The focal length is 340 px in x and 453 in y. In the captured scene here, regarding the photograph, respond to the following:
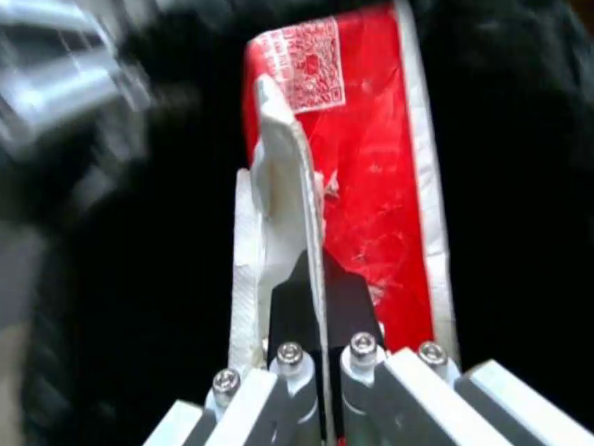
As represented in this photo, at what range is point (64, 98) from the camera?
0.115m

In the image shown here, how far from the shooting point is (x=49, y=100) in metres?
0.113

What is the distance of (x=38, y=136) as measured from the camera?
0.376 ft

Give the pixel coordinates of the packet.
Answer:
(357, 176)

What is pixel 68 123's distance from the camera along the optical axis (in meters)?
0.119

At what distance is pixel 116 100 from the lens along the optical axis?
0.429 ft

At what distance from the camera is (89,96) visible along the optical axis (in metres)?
0.121
